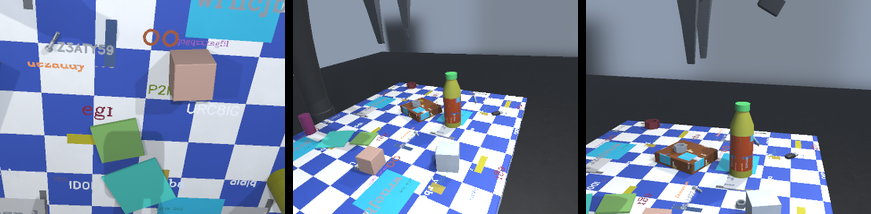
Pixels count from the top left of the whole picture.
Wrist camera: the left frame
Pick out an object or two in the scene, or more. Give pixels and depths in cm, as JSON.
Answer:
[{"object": "bolt", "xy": [52, 42], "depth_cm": 32.9}, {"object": "tile", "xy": [118, 140], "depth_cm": 39.9}, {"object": "cube", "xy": [191, 74], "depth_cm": 31.7}]

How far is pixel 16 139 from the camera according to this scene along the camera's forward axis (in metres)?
0.396

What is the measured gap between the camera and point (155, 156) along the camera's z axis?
0.420 meters

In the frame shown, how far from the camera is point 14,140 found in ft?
1.303

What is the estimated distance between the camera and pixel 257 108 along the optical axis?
38.9 cm

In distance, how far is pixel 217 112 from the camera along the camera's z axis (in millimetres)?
389

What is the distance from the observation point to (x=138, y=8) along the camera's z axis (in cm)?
32.1

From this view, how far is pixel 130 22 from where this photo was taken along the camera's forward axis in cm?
32.8

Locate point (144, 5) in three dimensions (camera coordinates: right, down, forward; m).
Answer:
(0.002, -0.101, 0.320)

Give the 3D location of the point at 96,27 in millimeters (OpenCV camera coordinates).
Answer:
(-48, -81, 329)

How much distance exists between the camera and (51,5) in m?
0.315
